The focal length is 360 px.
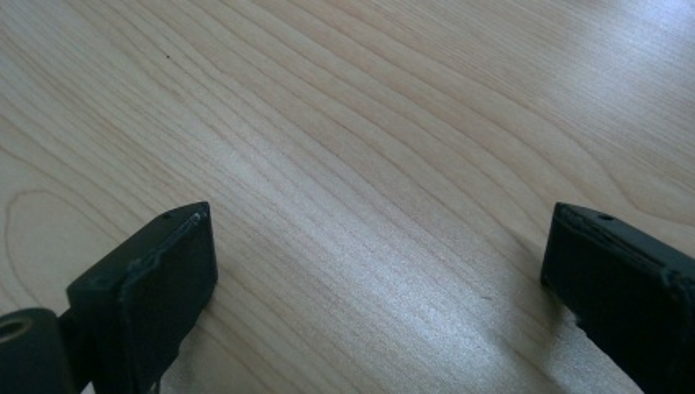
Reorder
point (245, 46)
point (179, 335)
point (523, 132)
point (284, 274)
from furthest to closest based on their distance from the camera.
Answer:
point (245, 46)
point (523, 132)
point (284, 274)
point (179, 335)

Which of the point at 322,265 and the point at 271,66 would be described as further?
the point at 271,66

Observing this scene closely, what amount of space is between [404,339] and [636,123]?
0.110 meters

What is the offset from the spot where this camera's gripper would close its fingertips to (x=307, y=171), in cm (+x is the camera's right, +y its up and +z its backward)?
(-2.2, 1.5, -0.2)

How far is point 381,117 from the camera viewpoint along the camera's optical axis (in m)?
0.125

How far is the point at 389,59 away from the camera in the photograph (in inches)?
5.41

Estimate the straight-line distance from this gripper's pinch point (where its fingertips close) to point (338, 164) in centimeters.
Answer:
2.1

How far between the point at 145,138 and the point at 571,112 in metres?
0.149

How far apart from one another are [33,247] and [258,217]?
0.217ft

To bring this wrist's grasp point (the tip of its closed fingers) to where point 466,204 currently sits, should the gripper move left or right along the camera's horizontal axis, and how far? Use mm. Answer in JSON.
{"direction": "right", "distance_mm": 28}

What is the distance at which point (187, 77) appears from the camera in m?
0.134

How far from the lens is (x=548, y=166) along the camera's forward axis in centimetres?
11.5

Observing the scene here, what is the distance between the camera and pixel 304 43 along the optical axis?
0.465 feet

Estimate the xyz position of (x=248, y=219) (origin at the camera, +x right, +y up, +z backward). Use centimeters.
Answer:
(-3.0, -0.7, -10.7)

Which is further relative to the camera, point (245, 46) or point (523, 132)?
point (245, 46)

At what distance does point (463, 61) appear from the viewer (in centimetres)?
13.7

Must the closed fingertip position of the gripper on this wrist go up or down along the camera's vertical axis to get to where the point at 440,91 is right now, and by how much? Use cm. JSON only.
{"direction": "up", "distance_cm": 4.5}

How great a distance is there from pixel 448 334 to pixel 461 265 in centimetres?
1.9

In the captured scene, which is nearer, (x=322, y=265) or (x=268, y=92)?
(x=322, y=265)

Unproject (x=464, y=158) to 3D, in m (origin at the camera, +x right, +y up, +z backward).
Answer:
(0.039, 0.012, -0.117)

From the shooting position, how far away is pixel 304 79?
133mm

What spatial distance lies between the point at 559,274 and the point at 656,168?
67 mm

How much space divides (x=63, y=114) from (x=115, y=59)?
0.096 feet

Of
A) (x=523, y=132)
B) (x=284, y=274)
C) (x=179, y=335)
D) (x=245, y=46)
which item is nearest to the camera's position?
(x=179, y=335)

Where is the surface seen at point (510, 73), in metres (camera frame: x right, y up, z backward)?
(0.062, 0.047, -0.134)

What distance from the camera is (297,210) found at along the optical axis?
0.356ft

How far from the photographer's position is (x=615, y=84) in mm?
131
